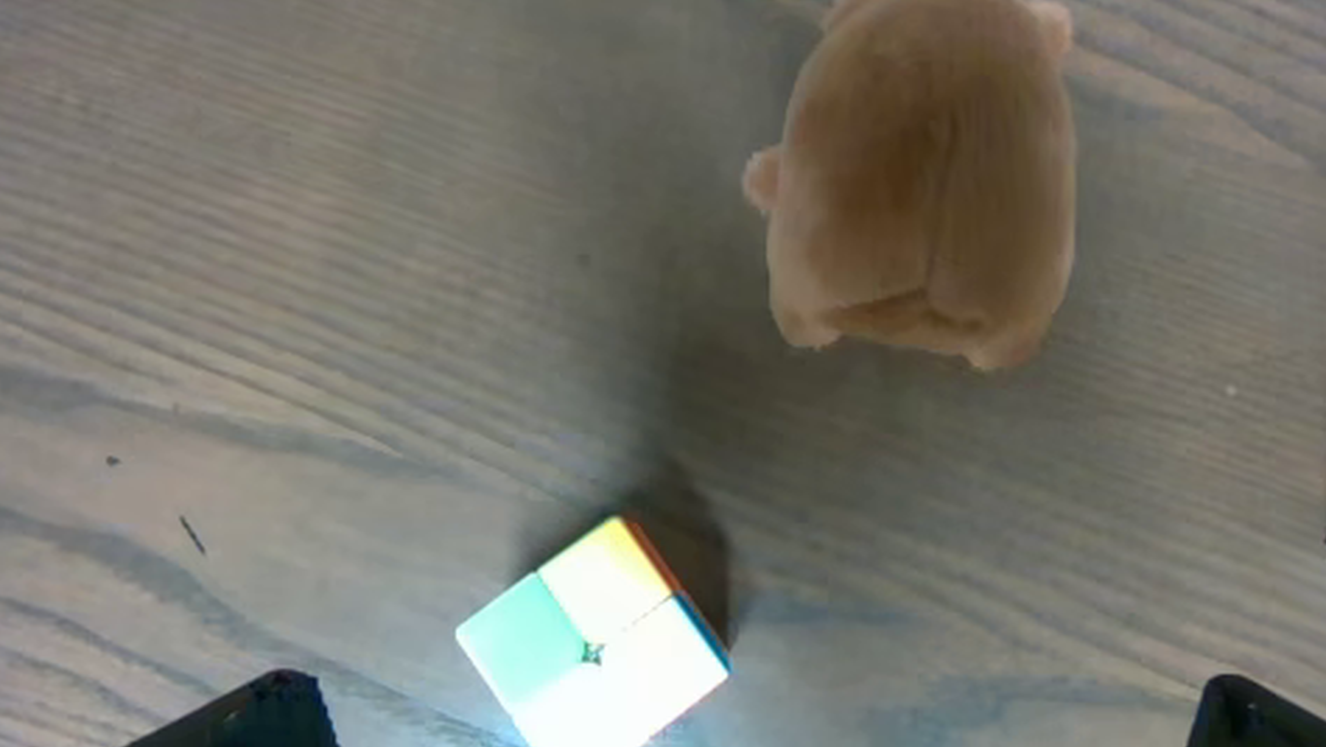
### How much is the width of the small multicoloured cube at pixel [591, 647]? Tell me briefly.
The estimated width of the small multicoloured cube at pixel [591, 647] is 0.050 m.

